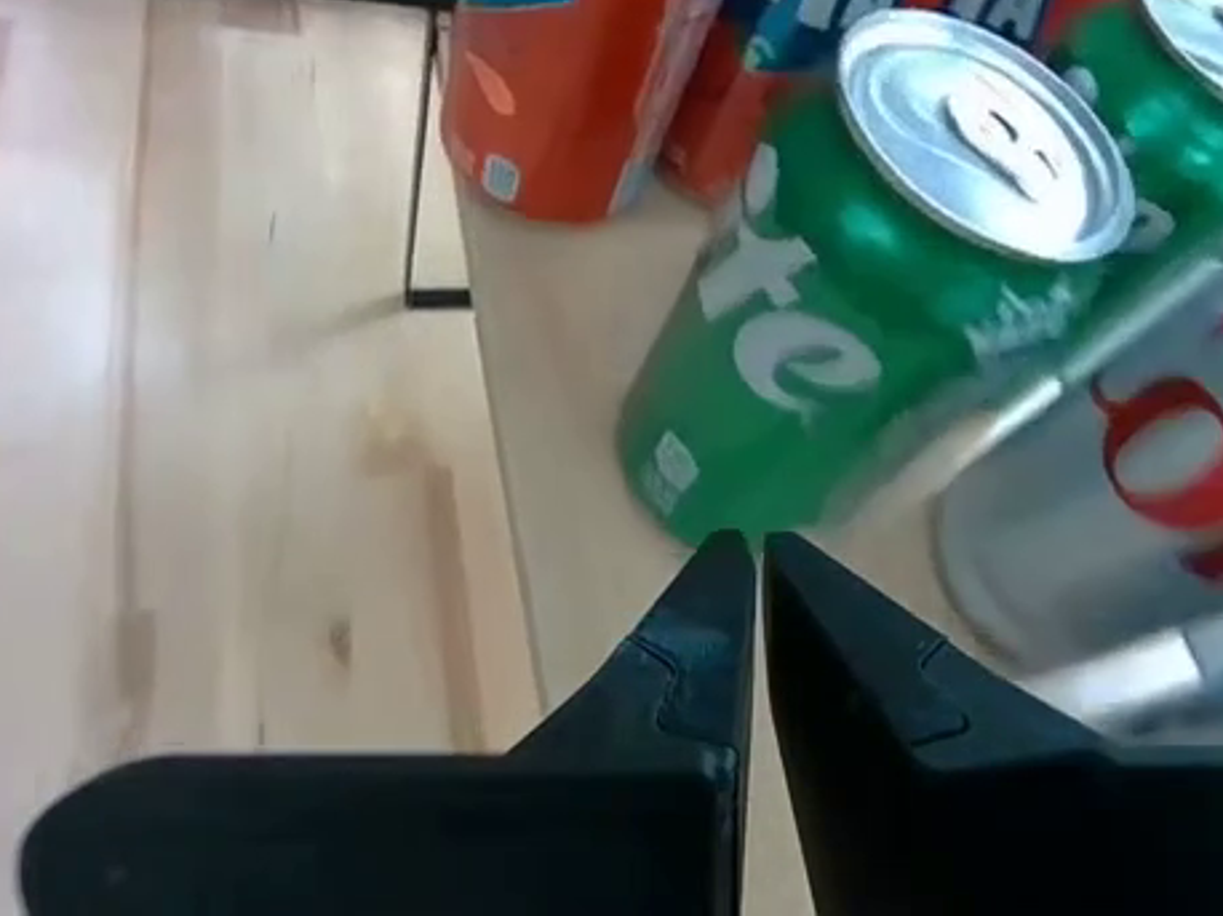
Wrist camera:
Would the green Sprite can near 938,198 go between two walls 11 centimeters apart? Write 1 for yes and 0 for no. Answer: 1
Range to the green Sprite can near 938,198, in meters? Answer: about 0.129 meters
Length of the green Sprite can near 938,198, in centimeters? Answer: about 12.7 centimeters
